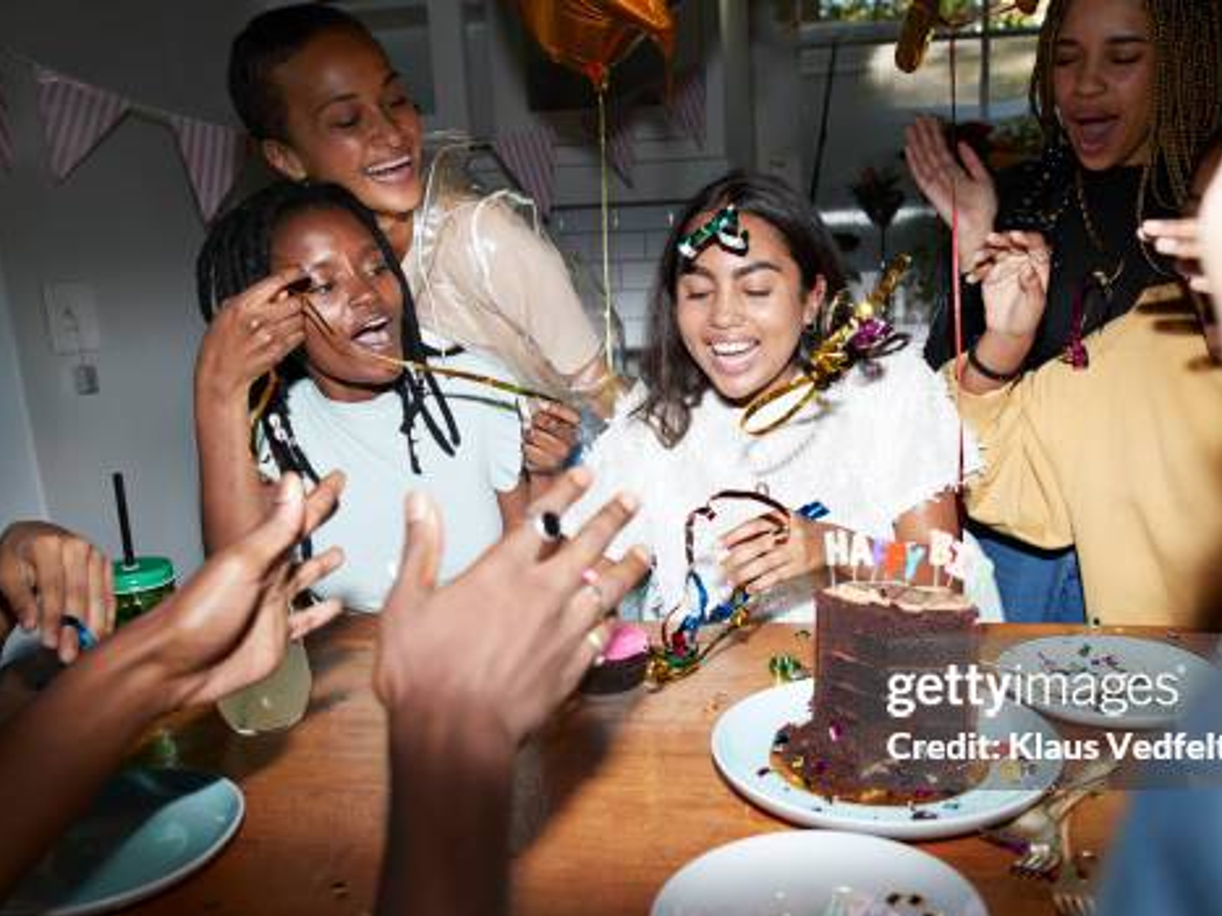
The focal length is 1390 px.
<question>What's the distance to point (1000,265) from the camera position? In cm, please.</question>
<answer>144.6 cm</answer>
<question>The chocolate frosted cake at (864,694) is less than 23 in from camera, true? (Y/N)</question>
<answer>N</answer>
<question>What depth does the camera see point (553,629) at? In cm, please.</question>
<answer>76.7 cm</answer>
